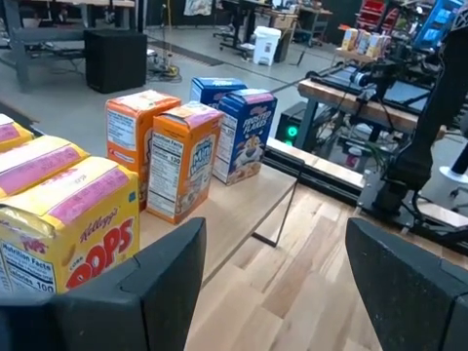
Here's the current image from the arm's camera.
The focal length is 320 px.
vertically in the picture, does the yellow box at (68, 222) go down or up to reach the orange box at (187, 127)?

up

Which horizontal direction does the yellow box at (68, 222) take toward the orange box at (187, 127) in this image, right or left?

right

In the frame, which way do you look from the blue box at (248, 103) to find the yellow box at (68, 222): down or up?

down

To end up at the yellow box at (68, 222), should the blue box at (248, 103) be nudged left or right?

left

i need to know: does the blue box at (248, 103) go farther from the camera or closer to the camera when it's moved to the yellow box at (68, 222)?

closer

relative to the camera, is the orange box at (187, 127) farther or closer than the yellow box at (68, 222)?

farther

